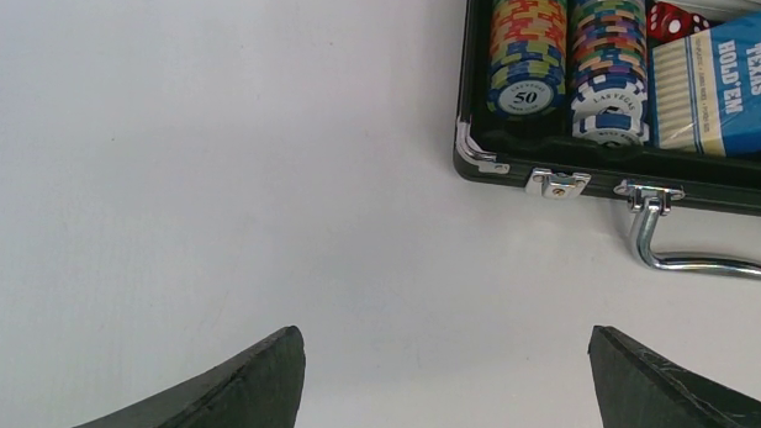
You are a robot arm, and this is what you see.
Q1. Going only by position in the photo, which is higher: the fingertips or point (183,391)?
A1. the fingertips

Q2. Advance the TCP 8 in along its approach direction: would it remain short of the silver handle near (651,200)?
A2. no

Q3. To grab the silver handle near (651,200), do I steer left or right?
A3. right

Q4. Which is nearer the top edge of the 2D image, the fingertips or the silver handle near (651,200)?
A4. the silver handle near (651,200)

